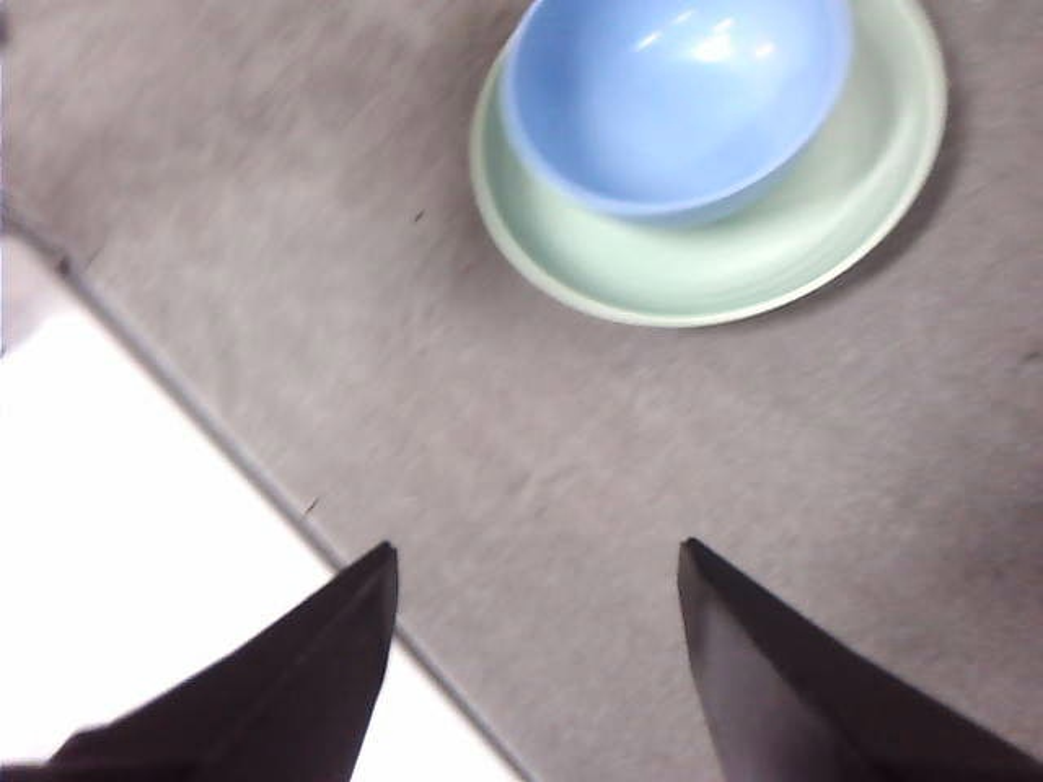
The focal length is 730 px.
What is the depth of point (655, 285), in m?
0.329
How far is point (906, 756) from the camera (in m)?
0.066
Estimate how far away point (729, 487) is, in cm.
29.8
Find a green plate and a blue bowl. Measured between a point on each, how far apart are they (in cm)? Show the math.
Green plate: at (616, 269), depth ≈ 33.7 cm
Blue bowl: at (660, 109), depth ≈ 34.9 cm
Gap in the image plane ≈ 8.0 cm
Depth gap = 34.9 − 33.7 = 1.2 cm
Total distance = √(gap in the image plane² + depth gap²) = √(8.0² + 1.2²) = 8.1 cm
